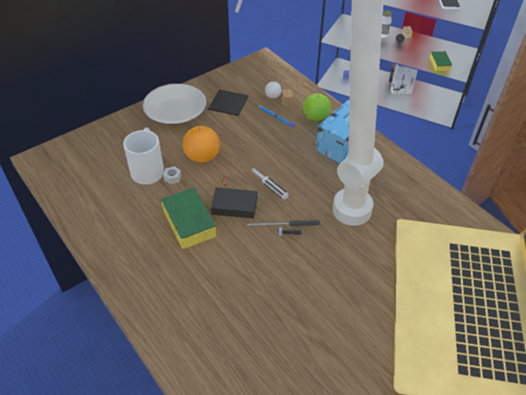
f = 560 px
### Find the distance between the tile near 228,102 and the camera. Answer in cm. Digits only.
134.7

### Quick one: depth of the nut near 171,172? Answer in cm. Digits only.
118.6

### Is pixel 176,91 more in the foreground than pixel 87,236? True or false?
False

